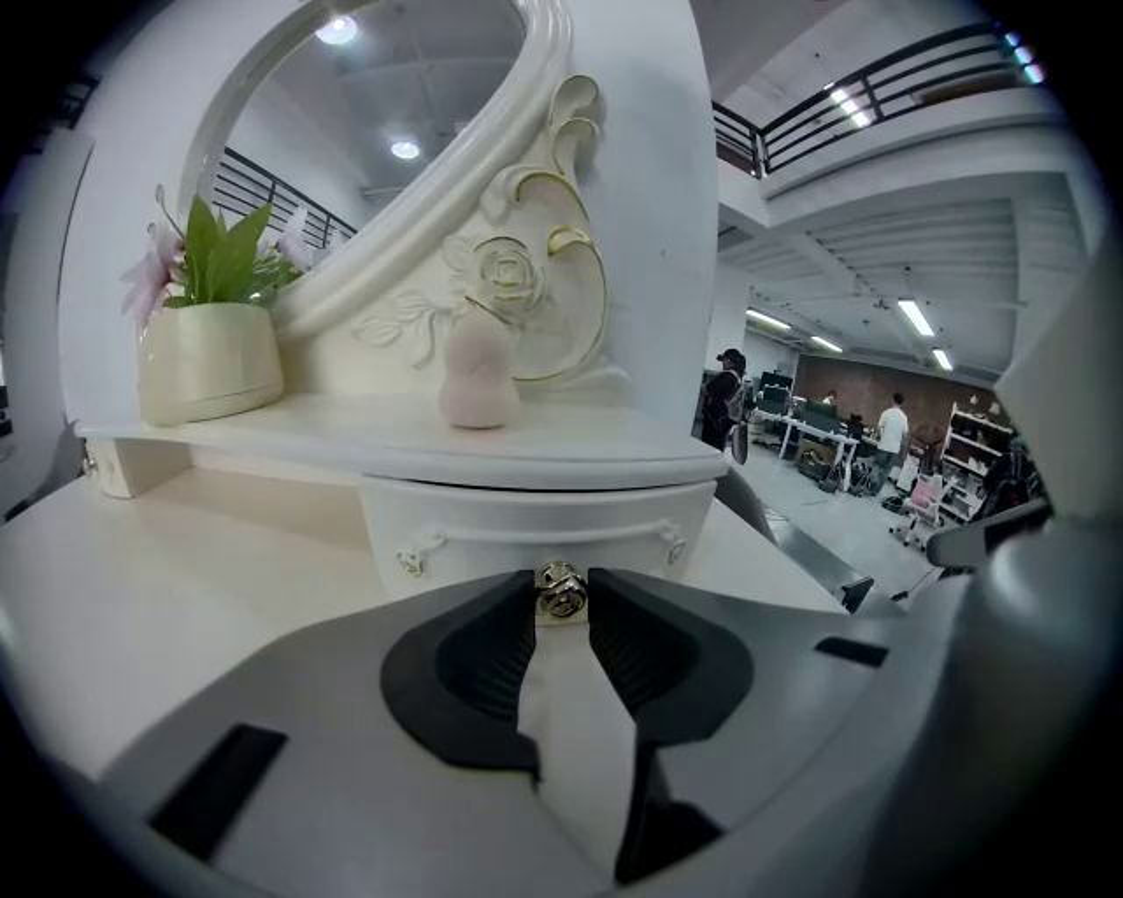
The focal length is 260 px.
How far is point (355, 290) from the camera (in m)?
0.164
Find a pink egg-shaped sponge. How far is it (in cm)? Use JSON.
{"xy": [476, 377], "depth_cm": 11.9}
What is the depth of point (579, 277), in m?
0.197
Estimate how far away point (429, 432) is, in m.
0.124
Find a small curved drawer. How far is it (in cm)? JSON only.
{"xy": [527, 525], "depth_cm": 10.4}
